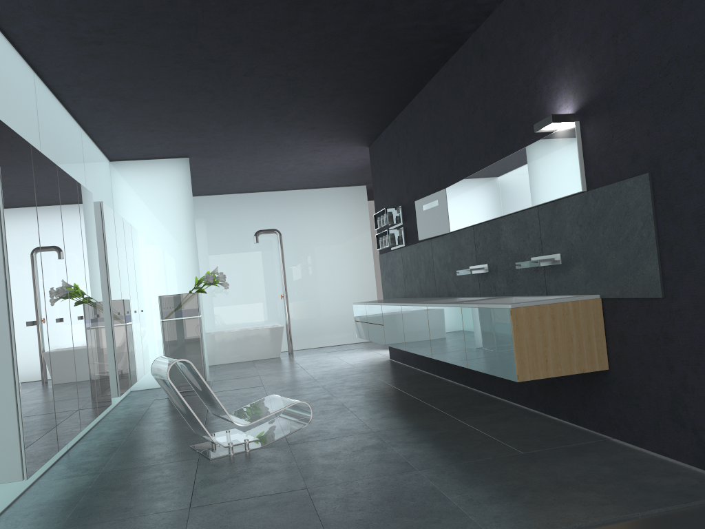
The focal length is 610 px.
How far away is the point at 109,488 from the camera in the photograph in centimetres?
457

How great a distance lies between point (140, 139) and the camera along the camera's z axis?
8.92m

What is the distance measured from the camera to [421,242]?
8464 mm

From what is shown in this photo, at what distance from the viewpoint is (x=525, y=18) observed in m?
5.22

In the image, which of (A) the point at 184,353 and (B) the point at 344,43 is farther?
(A) the point at 184,353

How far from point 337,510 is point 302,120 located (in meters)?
6.34

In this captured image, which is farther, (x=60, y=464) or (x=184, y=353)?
(x=184, y=353)

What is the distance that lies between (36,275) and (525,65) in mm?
4252

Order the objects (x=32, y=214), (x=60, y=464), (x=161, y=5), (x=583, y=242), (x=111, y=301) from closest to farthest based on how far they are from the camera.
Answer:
(x=32, y=214) → (x=583, y=242) → (x=161, y=5) → (x=60, y=464) → (x=111, y=301)

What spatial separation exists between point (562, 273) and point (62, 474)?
4469mm

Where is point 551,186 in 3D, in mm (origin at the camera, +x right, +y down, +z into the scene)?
(1630, -748, 4993)

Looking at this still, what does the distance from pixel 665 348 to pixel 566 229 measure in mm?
1301

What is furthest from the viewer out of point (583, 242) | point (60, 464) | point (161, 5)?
point (60, 464)

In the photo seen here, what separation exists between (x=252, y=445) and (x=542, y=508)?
281cm

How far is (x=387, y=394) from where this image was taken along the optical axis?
7.37 metres

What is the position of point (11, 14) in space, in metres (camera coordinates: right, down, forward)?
(-2.76, -2.13, 4.94)

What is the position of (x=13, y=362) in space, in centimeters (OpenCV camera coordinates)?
(-205, 51, 369)

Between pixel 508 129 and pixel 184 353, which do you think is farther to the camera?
pixel 184 353

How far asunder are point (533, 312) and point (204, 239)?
35.2 ft

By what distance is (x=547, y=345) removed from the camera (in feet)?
14.5

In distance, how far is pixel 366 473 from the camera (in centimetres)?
431

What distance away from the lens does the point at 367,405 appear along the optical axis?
6.80m

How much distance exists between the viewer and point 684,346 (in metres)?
3.75
